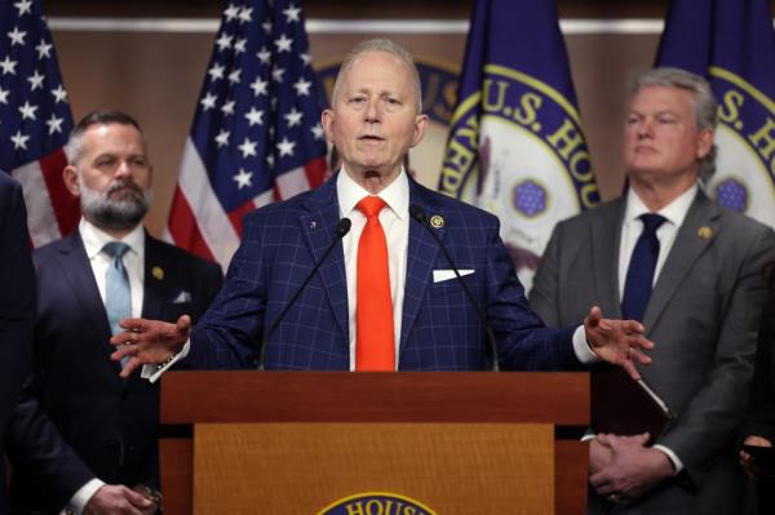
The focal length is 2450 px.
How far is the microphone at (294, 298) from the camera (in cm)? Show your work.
Edge pixels: (345, 218), (257, 363)
Real size across the view ≈ 34.3 cm
Apparent size = √((345 - 257)² + (363 - 218)²) = 170 px
Depth = focal length · real size / apparent size = 2450 · 34.3 / 170 = 494.3 cm
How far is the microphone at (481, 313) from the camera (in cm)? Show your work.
Edge pixels: (414, 204), (500, 370)
Real size across the view ≈ 38.9 cm
Apparent size = √((500 - 414)² + (370 - 204)²) = 187 px
Depth = focal length · real size / apparent size = 2450 · 38.9 / 187 = 509.7 cm
